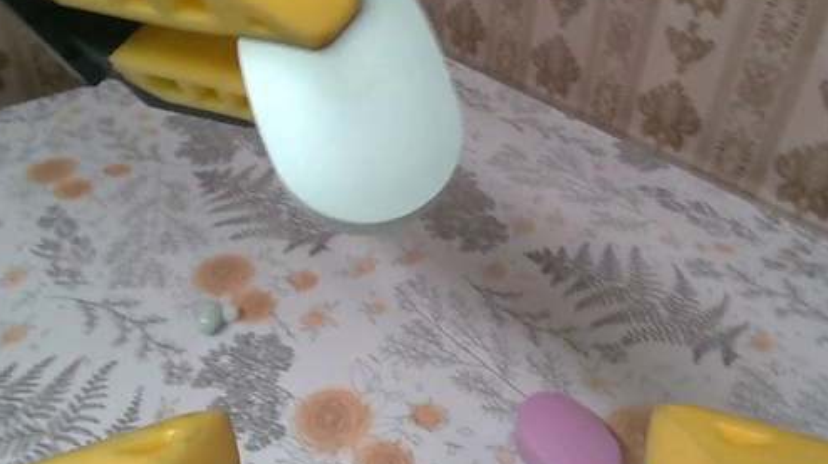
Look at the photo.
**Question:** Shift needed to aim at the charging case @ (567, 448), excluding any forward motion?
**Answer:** Right: 6.7 centimetres and down: 18.5 centimetres

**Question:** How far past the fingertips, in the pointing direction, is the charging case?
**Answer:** 17.3 centimetres

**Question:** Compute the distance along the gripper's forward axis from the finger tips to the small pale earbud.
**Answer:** 26.9 centimetres

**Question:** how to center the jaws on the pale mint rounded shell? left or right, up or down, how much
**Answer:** Left: 1.6 centimetres and up: 3.2 centimetres

